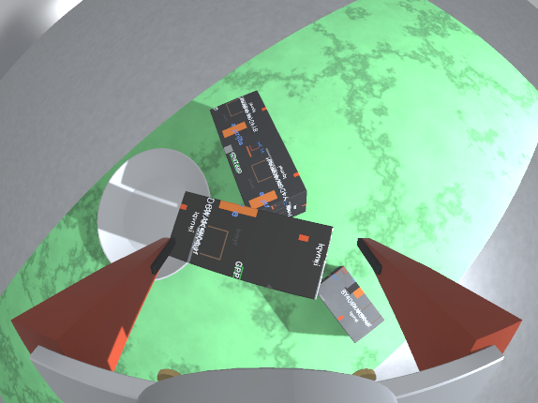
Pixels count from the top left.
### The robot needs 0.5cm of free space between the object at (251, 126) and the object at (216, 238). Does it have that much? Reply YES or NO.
YES

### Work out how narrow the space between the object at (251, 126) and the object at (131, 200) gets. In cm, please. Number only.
5.1

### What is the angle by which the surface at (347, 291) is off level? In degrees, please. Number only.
0

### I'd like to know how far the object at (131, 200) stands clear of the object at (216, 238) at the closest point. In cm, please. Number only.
3.4

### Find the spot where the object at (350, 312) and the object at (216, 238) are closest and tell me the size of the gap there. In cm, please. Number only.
0.4

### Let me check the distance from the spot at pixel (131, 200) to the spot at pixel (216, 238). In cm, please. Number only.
32.0

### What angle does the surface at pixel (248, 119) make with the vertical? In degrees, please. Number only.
90

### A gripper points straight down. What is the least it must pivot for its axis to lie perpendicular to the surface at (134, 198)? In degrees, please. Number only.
1

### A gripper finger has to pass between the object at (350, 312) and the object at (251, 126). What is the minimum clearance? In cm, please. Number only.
9.9

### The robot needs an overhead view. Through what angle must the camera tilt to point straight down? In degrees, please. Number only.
17

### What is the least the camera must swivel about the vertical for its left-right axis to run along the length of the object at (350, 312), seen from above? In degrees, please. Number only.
55

